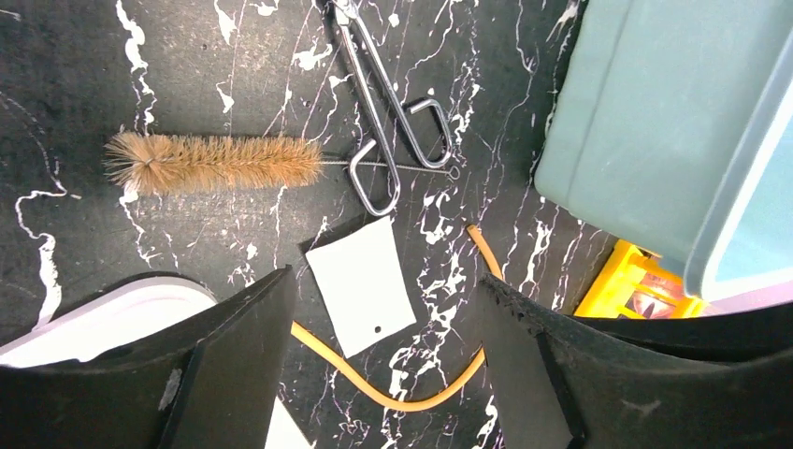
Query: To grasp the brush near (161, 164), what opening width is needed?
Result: About 2.5 centimetres.
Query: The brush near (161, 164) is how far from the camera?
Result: About 16.8 centimetres.
